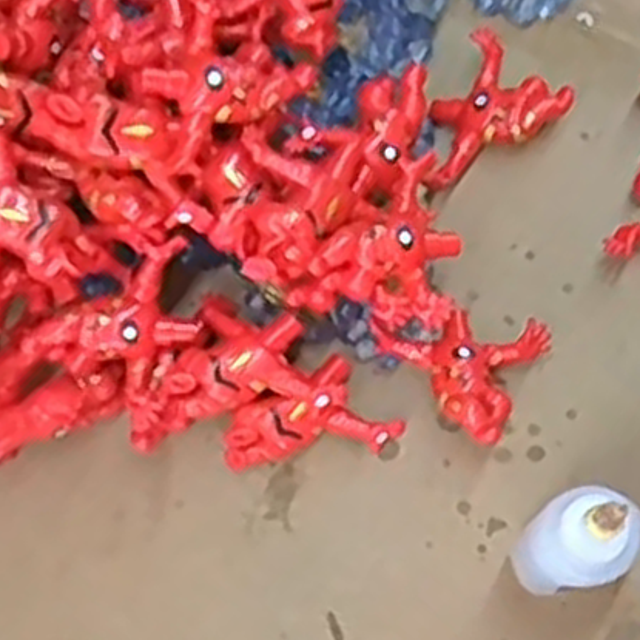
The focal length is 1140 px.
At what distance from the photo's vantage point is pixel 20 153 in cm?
31.4

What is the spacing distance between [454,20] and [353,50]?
44 millimetres

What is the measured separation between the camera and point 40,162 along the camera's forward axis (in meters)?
0.315

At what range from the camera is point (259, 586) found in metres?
0.319

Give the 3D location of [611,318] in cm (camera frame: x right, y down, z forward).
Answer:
(8.5, -0.1, 32.7)

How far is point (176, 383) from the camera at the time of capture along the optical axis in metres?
0.317

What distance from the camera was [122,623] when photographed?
12.73 inches

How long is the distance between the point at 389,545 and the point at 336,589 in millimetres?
19

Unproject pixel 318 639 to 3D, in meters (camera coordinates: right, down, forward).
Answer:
(0.000, 0.088, 0.312)

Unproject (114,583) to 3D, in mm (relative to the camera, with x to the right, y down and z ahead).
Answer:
(-57, 74, 327)

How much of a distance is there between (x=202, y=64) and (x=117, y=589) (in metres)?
0.145

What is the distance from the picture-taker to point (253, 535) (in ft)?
1.063

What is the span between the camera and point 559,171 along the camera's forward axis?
342 mm

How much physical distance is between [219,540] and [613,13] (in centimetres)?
20.1

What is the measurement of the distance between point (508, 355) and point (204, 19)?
0.120m

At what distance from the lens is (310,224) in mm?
304

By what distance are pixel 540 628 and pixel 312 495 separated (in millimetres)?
74

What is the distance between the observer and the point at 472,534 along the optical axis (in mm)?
315
